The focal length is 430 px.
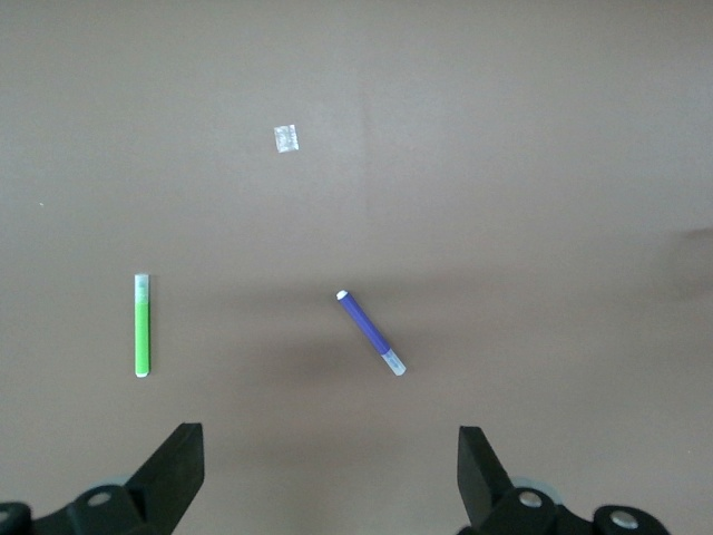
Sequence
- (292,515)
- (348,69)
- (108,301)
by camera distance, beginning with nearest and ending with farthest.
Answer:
(348,69), (108,301), (292,515)

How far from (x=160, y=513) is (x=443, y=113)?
19.51 inches

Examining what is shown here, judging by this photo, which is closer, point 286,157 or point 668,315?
point 286,157

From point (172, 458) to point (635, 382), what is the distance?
62.4 cm

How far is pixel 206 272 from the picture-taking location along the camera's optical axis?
0.541 metres

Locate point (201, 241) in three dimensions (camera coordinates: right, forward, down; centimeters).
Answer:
(-19.7, 53.4, -3.8)

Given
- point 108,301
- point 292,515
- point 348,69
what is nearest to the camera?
point 348,69

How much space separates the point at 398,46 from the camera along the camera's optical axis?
0.500 metres

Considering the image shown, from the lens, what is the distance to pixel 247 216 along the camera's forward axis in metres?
0.530

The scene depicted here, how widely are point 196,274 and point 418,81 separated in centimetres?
35.8

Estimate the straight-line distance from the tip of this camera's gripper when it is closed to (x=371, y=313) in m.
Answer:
0.389

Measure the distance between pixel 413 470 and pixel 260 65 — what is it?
0.555 m

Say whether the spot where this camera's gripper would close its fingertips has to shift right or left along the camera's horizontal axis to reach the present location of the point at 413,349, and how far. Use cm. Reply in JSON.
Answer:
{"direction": "right", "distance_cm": 8.0}

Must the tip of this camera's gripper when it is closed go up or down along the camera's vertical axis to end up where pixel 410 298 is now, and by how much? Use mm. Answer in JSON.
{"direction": "up", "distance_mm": 29}

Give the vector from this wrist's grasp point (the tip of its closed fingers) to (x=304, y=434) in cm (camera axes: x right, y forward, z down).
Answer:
(-6.4, 41.4, 15.5)

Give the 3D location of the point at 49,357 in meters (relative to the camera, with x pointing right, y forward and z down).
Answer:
(-0.402, 0.554, 0.110)

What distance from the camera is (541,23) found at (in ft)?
1.630

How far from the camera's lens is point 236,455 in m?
0.582

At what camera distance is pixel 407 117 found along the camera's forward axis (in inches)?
20.24

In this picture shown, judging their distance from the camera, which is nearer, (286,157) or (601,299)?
(286,157)

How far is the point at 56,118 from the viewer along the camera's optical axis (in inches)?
19.96

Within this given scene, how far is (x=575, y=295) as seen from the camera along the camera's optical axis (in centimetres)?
55.3

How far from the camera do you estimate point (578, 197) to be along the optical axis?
0.532 metres

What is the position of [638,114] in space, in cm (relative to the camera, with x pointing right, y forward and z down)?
(33.6, 51.6, -19.1)

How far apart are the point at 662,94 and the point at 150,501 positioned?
639 mm

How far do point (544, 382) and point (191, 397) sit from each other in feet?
1.535

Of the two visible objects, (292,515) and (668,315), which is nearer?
(668,315)
